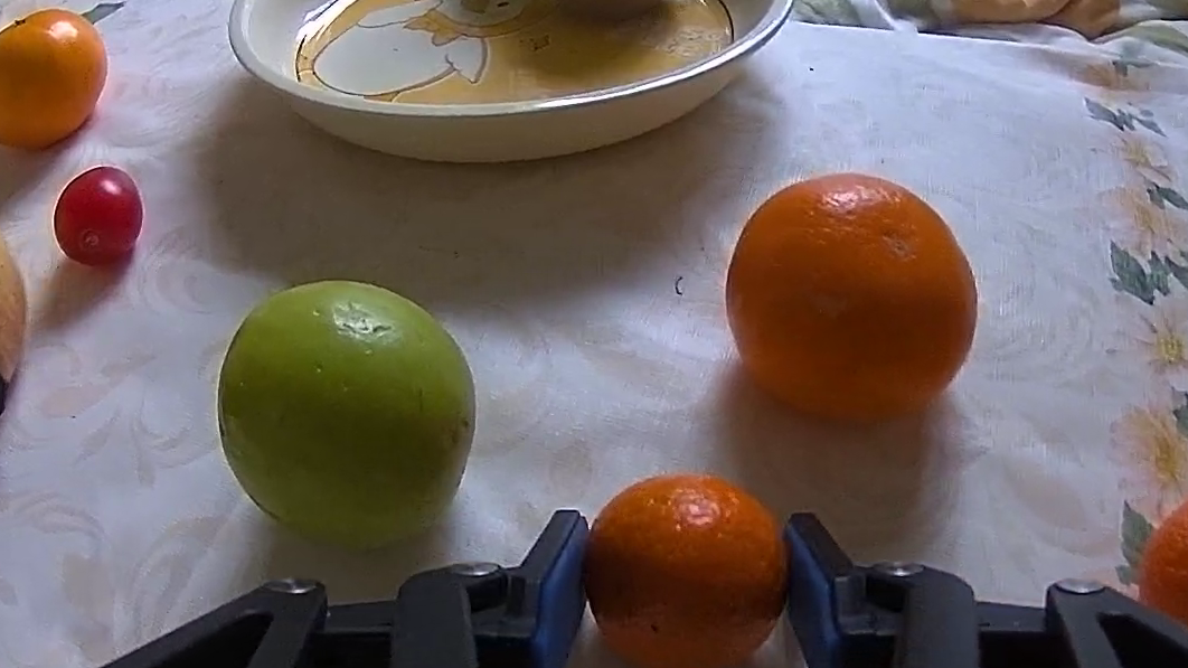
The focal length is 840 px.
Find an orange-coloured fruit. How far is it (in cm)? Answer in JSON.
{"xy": [850, 295], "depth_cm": 16.7}
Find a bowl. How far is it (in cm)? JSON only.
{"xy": [409, 47], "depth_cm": 28.0}
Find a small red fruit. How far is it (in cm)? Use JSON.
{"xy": [99, 214], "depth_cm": 19.8}
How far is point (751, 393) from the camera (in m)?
0.20
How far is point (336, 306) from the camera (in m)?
0.14
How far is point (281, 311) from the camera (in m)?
0.14
